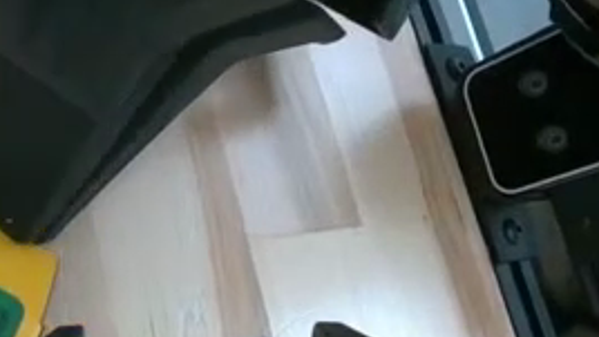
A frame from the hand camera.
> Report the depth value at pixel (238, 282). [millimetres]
It's about 183 millimetres away.
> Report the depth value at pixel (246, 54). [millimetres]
The depth is 156 millimetres.
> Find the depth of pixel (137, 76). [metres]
Its depth is about 0.124 metres.
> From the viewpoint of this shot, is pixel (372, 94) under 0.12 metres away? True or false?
false
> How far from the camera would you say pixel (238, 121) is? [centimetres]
20.3 centimetres or so.
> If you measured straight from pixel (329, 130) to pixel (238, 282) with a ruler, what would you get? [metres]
About 0.063 metres.
